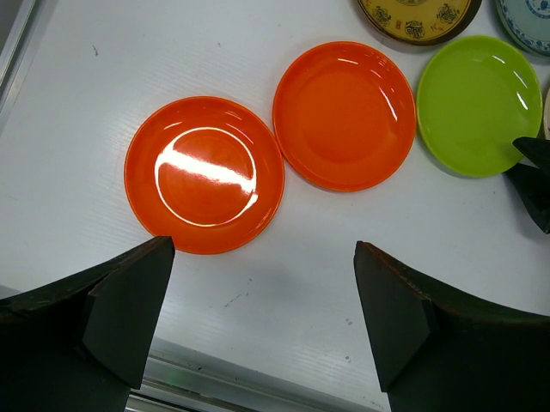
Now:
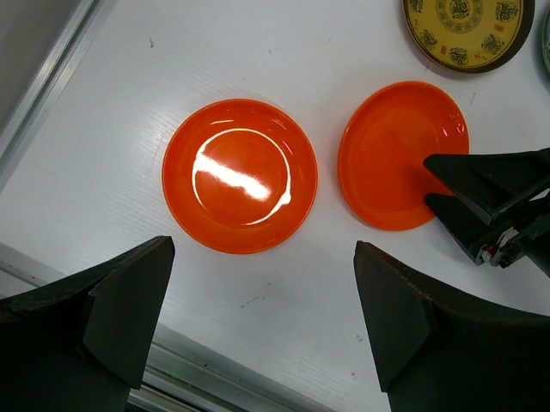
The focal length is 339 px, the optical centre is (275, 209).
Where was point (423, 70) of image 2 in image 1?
[378, 44]
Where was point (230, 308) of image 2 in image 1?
[214, 309]
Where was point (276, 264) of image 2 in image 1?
[254, 259]
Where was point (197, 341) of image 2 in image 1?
[185, 346]
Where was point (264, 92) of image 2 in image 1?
[218, 87]
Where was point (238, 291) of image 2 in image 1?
[220, 291]
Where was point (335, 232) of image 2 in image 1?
[310, 219]
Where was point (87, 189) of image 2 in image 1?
[51, 209]
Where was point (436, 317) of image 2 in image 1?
on the gripper
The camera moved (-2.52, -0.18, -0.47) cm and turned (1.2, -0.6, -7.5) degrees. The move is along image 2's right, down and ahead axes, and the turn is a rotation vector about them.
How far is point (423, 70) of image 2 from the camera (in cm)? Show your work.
Same point in image 1: (378, 44)
Lens distortion: small
Corrected for the turn = (378, 44) rotated by (-1.2, 0.6, 7.5) degrees = (401, 67)
Parallax in x = 401 - 423 = -22 px
Pixels from centre = 401 - 275 = 126 px
Depth = (focal length * move right - pixels from centre * move ahead) / parallax = (339 * (-2.52) - 126 * (-0.47)) / (-22) = (-854.28 - (-59.22)) / (-22) = -795.06 / (-22) = 36.1 cm
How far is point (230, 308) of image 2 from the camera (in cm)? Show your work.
Same point in image 1: (214, 309)
Lens distortion: small
Corrected for the turn = (214, 309) rotated by (-1.2, 0.6, 7.5) degrees = (204, 308)
Parallax in x = 204 - 230 = -26 px
Pixels from centre = 204 - 275 = -71 px
Depth = (focal length * move right - pixels from centre * move ahead) / parallax = (339 * (-2.52) - (-71) * (-0.47)) / (-26) = (-854.28 - 33.37) / (-26) = -887.65 / (-26) = 34.1 cm
